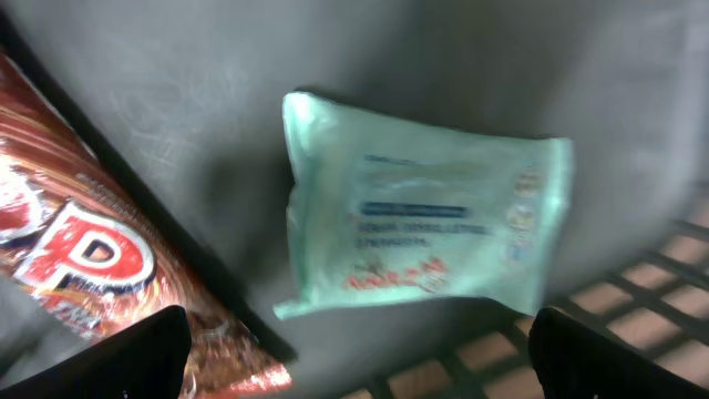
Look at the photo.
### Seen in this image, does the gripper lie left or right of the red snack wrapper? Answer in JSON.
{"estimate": "right"}

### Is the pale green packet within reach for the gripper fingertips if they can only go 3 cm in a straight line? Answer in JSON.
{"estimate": false}

